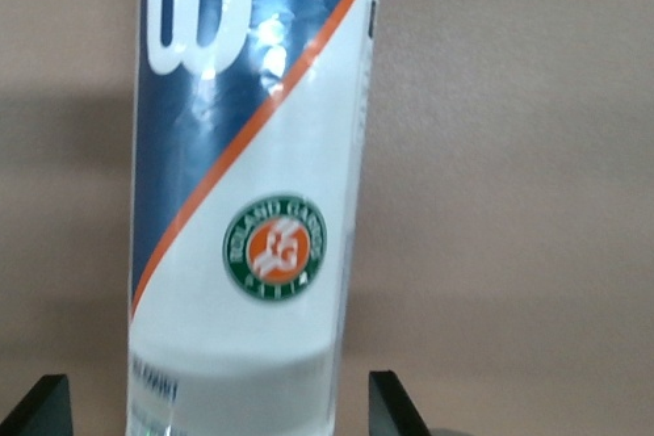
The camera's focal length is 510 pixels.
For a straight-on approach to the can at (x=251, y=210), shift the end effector 10 millimetres right and 60 millimetres up.
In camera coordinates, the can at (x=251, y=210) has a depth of 132 millimetres.
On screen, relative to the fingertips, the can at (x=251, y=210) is higher.
